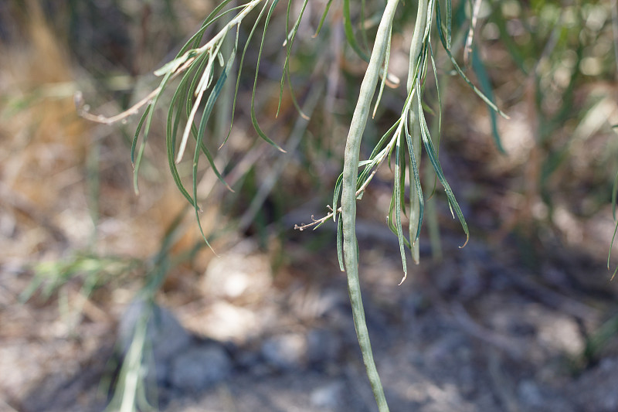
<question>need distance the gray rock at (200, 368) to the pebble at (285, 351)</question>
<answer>10.2 cm</answer>
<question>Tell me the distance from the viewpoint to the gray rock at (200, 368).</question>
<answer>90.5 cm</answer>
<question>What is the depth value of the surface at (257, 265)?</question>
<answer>109.7 cm</answer>
